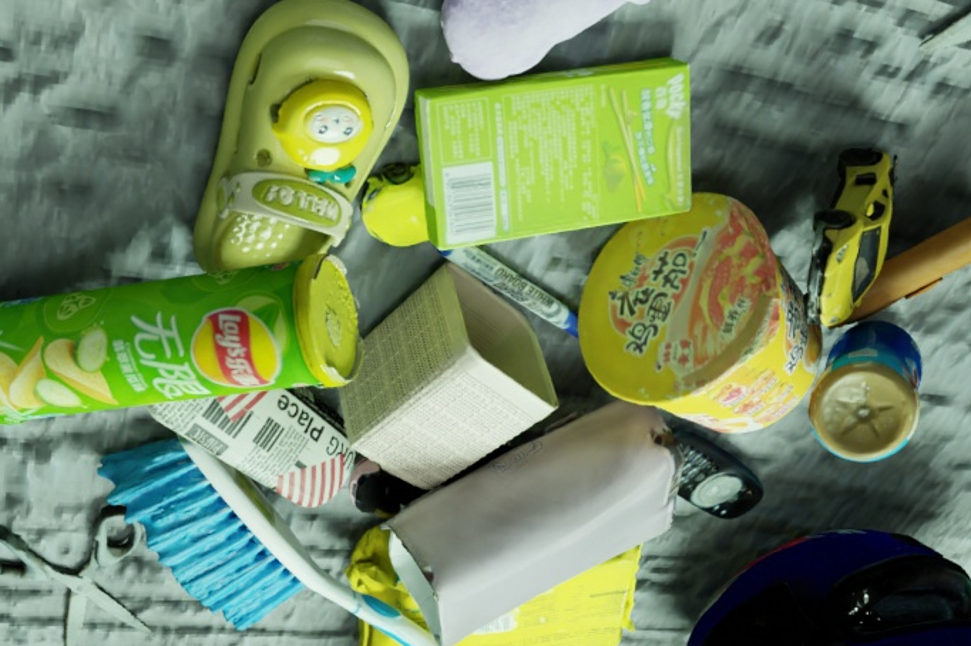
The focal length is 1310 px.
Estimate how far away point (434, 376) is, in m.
0.790
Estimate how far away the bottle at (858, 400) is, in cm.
87.2
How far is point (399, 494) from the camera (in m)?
0.911
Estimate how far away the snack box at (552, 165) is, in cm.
73.7
